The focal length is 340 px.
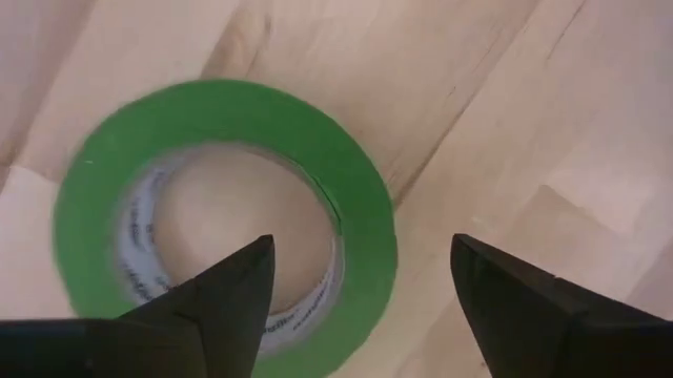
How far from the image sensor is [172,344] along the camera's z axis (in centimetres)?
4.9

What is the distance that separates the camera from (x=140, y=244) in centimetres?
13.1

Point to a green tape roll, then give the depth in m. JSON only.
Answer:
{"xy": [227, 219], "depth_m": 0.138}

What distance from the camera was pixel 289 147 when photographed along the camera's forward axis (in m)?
0.109

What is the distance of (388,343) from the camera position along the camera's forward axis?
0.155 m

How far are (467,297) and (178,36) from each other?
13.0cm

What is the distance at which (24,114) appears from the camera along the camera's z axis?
126 mm

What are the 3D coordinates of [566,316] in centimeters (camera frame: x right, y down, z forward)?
(4.2, 2.3, 6.1)

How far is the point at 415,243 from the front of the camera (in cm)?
14.4

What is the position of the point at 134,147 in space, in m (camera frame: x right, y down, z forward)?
(-0.063, -0.014, 0.107)

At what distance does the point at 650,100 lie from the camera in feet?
0.438

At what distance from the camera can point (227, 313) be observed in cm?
6.8

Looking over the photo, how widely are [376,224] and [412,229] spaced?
0.103ft

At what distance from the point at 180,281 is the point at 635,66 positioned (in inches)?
7.95

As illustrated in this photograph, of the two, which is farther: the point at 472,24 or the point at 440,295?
the point at 440,295

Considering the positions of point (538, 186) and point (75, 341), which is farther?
point (538, 186)

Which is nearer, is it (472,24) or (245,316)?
(245,316)

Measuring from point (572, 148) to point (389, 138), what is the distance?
7.5 centimetres
